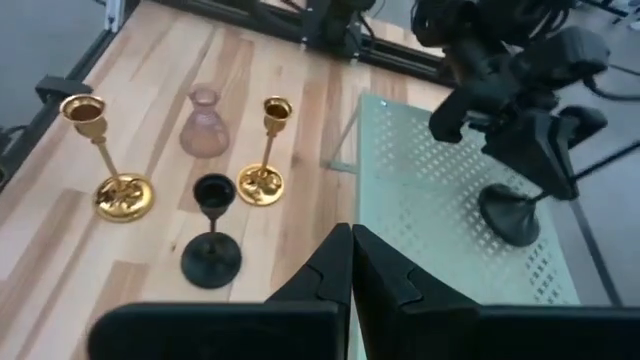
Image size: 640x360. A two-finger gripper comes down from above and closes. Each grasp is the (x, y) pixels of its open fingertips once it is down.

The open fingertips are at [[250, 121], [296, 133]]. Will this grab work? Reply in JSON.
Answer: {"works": true}

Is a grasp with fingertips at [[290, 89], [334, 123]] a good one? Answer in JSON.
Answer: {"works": false, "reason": "misses"}

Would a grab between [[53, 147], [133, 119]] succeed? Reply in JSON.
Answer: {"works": true}

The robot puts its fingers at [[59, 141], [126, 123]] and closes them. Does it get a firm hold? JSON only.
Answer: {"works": true}

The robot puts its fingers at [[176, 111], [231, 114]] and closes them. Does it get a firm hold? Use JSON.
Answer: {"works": true}

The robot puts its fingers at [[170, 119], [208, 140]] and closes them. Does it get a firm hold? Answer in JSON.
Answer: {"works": false, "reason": "misses"}

